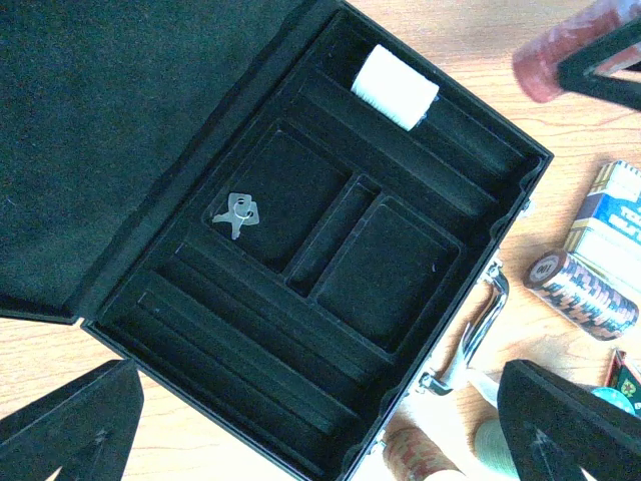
<question>To approach the patterned chip roll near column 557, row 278 from its side facing away from the gripper, should you come in from the right or left, in the camera's view?
A) left B) right</question>
<answer>B</answer>
<question>Sideways bump of the patterned chip roll with the gripper: trailing edge is left or right, camera view?
A) left B) right</question>
<answer>A</answer>
